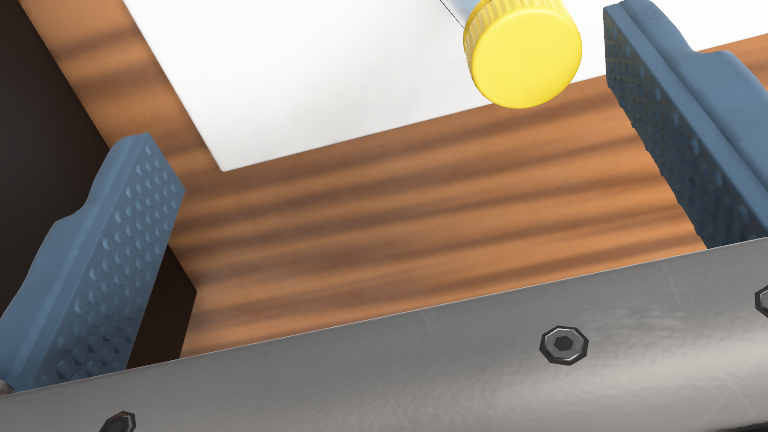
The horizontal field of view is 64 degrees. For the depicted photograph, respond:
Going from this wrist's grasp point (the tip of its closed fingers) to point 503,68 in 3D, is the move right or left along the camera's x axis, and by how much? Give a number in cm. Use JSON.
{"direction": "right", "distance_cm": 2.8}

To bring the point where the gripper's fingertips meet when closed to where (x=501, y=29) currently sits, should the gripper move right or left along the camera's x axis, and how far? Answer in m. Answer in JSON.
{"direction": "right", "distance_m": 0.027}

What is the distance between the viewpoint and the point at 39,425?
7.4cm

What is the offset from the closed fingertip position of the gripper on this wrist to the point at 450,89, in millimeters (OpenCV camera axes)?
(28, -22, 85)

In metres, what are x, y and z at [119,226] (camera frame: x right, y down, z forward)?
(-0.057, 0.002, 0.133)

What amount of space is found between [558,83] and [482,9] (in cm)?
2.3

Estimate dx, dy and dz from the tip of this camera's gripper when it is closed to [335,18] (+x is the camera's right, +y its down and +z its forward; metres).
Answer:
(-0.014, -0.042, 0.065)

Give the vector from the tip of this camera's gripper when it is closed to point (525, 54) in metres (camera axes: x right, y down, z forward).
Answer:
(0.032, -0.007, -0.022)

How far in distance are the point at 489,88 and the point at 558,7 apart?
0.070ft

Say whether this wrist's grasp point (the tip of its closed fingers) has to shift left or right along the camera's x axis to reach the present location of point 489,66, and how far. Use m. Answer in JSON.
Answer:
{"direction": "right", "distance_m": 0.025}

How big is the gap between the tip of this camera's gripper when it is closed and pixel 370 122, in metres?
0.094

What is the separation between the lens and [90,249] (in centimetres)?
12.3

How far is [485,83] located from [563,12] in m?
0.021

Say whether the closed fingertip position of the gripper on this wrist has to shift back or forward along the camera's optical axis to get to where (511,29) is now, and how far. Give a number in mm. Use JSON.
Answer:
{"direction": "back", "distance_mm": 26}

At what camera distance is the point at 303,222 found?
288mm

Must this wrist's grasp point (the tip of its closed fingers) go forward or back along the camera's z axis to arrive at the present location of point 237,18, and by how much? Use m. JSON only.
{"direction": "forward", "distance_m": 0.064}

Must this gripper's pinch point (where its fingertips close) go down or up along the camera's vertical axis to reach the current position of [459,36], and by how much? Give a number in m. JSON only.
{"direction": "up", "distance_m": 0.038}

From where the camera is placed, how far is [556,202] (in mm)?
284

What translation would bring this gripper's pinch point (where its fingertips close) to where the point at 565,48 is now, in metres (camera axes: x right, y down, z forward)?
(0.041, -0.008, -0.023)

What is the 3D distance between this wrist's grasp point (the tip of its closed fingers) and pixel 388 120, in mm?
94
